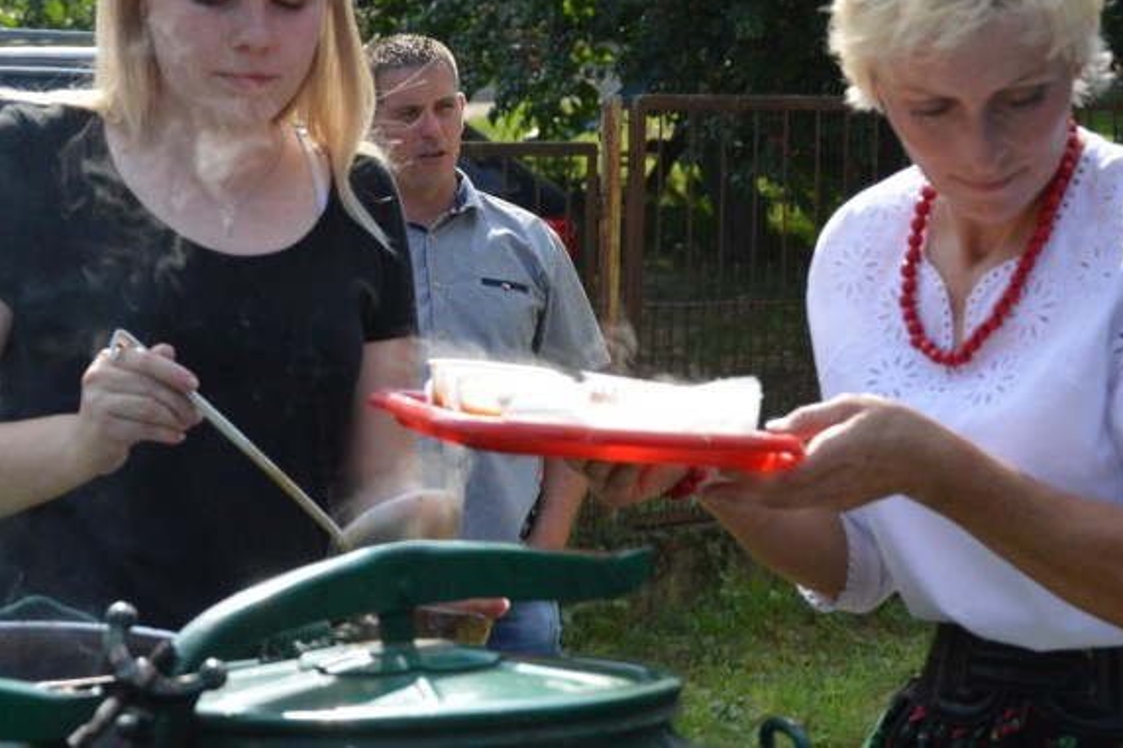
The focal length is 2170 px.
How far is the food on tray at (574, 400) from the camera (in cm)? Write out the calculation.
Endpoints: (425, 387), (761, 408)
Physical size ~ 30.2 cm
Size in the image = sqrt((761 - 425)**2 + (408 - 387)**2) = 337 px
Distance from the camera = focal length * physical size / size in the image = 2170 * 30.2 / 337 = 194.5 cm
